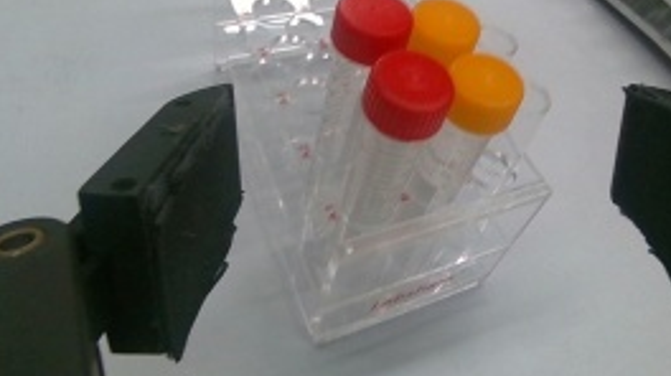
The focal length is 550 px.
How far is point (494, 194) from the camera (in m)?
0.182
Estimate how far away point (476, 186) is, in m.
0.183
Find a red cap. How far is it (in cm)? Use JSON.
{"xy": [410, 85], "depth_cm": 12.9}
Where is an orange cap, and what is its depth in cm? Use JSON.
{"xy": [489, 85], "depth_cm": 14.3}
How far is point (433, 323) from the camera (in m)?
0.223
